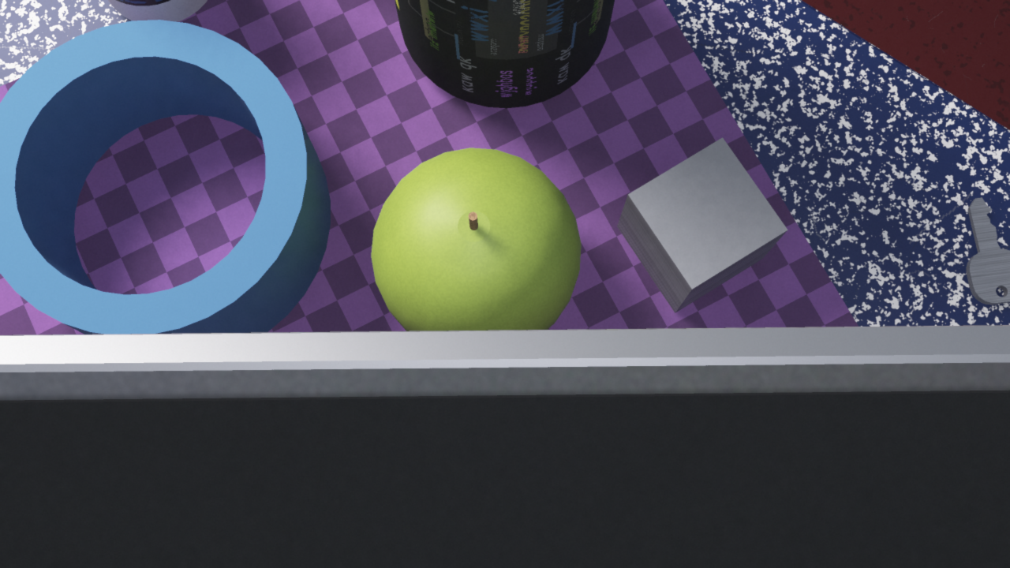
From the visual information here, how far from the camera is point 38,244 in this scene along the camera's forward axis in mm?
343

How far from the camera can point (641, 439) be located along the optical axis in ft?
0.669

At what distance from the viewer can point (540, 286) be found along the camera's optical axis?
330 millimetres

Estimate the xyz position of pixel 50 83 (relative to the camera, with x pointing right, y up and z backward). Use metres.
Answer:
(-0.141, 0.062, -0.348)

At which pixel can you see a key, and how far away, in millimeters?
(987, 259), 383 millimeters

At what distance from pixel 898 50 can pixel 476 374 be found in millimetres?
1059

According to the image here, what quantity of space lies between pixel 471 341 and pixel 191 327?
0.168 meters

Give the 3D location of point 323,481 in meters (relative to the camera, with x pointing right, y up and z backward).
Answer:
(-0.035, -0.038, -0.214)

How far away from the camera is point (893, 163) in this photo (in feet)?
1.292

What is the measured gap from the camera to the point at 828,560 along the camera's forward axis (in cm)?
24.0

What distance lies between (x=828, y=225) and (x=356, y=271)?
163 millimetres

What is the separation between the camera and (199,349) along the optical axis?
0.190m

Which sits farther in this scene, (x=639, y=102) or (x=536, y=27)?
(x=639, y=102)

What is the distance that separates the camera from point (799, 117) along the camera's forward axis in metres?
0.398

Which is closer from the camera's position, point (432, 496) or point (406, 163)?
point (432, 496)

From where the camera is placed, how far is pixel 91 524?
22.6 cm

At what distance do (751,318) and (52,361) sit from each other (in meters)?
0.248

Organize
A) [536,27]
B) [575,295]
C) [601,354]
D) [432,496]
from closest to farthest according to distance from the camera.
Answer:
[601,354], [432,496], [536,27], [575,295]
